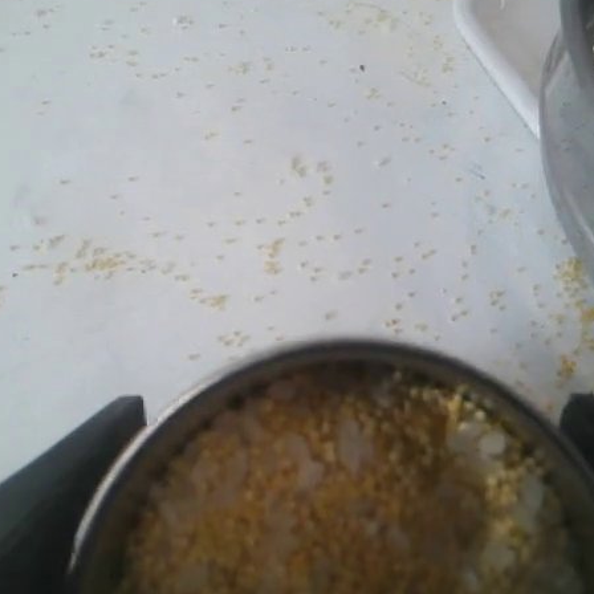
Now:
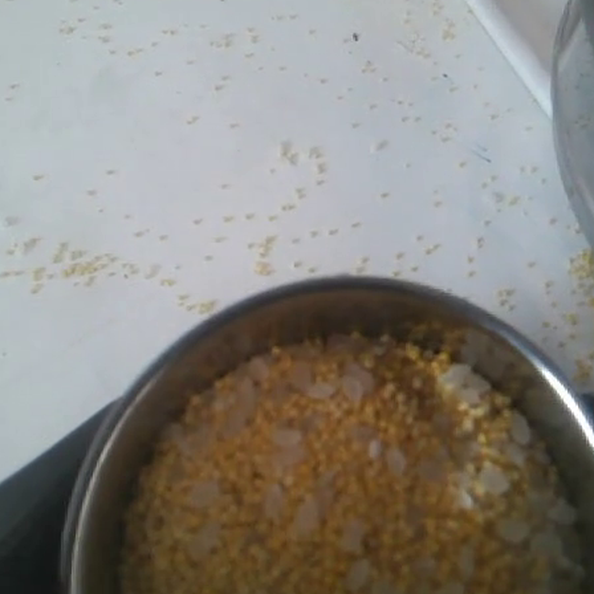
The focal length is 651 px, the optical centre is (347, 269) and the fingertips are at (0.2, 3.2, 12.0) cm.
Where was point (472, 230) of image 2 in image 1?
[466, 237]
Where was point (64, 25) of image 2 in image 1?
[95, 51]
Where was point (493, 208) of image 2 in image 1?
[486, 219]
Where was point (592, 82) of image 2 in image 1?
[576, 108]
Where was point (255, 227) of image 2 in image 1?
[264, 230]
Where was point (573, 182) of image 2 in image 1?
[561, 197]
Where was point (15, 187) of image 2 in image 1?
[42, 190]
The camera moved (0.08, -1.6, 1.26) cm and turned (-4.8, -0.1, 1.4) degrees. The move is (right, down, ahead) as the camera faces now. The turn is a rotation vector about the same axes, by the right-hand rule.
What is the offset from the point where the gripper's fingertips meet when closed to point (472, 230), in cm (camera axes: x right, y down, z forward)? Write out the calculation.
Match in image 1: (466, 237)
Lens distortion: small
Without the rotation = (466, 237) rotated by (4.8, 0.1, -1.4) degrees = (467, 179)
Parallax in y = 179 − 230 = -51 px
Pixels from centre = 179 − 269 = -90 px
Depth = (focal length × move down − pixels from centre × move ahead) / parallax = (651 × (-1.6) − (-90) × 1.26) / (-51) = (-1041.6 − (-113.4)) / (-51) = -928.2 / (-51) = 18.2 cm
Right of the camera = (x − centre x) × depth / focal length = (472 − 347) × 18.2 / 651 = 3.5 cm
Down from the camera = (y − centre y) × depth / focal length = (230 − 269) × 18.2 / 651 = -1.1 cm
From the fingertips = (right, down, depth) − fingertips = (3.5, -1.1, 18.2) − (0.2, 3.2, 12.0) = (3.3, -4.3, 6.2) cm
Between the fingers? no
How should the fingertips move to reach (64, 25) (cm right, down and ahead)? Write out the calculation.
Match in image 1: (95, 51)
Lens distortion: small
Without the rotation = (95, 51) rotated by (4.8, 0.1, -1.4) degrees = (82, -5)
Parallax in y = -5 − 25 = -30 px
Pixels from centre = -5 − 269 = -274 px
Depth = (focal length × move down − pixels from centre × move ahead) / parallax = (651 × (-1.6) − (-274) × 1.26) / (-30) = (-1041.6 − (-345.24)) / (-30) = -696.36 / (-30) = 23.2 cm
Right of the camera ≈ -9.9 cm
Down from the camera ≈ -8.6 cm
From the fingertips = (right, down, depth) − fingertips = (-9.9, -8.6, 23.2) − (0.2, 3.2, 12.0) = (-10.1, -11.8, 11.2) cm
Between the fingers? no
